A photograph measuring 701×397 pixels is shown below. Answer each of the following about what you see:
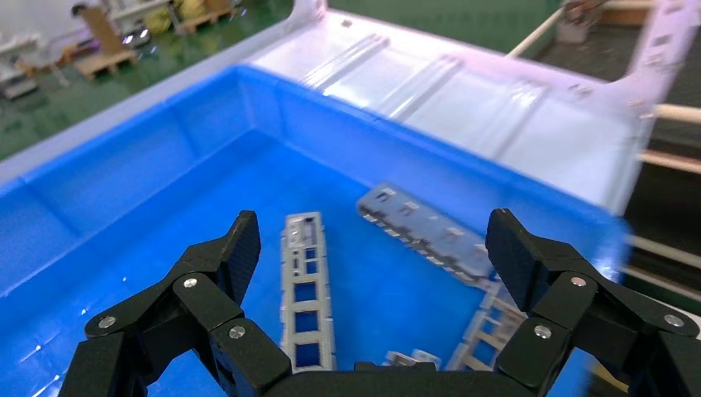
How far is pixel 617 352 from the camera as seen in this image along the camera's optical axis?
10.0 centimetres

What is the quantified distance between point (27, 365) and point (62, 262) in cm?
7.7

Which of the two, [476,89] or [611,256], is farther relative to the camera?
[476,89]

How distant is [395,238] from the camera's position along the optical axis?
0.28 m

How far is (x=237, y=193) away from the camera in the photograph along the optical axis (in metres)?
0.32

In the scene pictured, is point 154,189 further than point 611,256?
Yes

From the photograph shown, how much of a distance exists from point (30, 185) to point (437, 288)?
29.1 centimetres

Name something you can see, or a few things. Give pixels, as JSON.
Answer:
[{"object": "four-window bracket", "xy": [307, 298]}]

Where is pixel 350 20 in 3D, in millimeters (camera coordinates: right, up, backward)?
(-1, 297, -582)

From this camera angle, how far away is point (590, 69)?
1.05 metres

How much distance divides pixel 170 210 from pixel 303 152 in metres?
0.13

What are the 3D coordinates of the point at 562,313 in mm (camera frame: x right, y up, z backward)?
(55, -29, -92)

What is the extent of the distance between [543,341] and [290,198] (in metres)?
0.25

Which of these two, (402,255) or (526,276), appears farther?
(402,255)

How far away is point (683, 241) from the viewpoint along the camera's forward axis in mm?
978

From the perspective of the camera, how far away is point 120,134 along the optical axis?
0.28 m

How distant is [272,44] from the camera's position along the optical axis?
53.0 cm

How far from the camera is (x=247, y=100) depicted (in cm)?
35.7
